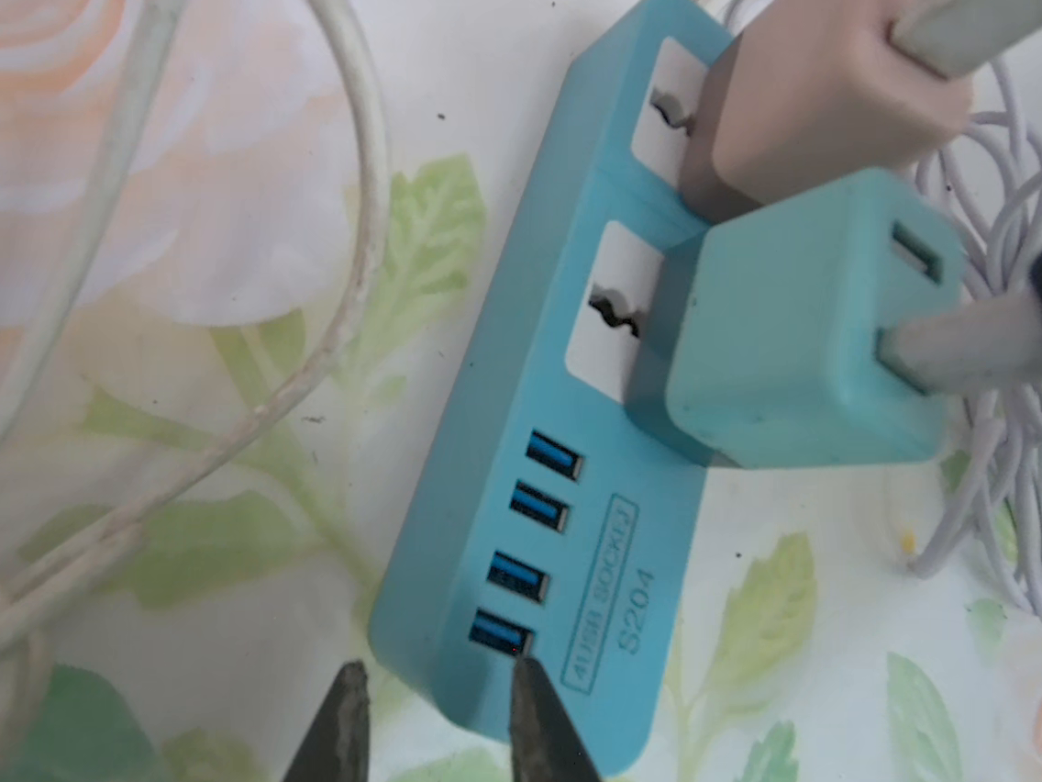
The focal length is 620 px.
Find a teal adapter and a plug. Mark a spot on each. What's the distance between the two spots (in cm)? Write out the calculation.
Teal adapter: pixel (796, 350), depth ≈ 8.9 cm
Plug: pixel (957, 345), depth ≈ 8.3 cm
Offset across the image ≈ 1.9 cm
Depth offset = 8.9 − 8.3 = 0.6 cm
Total distance = √(offset across the image² + depth offset²) = √(1.9² + 0.6²) = 2.0 cm
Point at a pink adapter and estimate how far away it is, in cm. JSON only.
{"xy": [825, 93], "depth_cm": 10.3}
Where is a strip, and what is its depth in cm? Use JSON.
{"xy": [526, 409], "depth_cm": 11.6}
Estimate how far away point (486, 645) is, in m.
0.105
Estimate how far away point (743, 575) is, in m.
0.172
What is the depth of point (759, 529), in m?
0.176
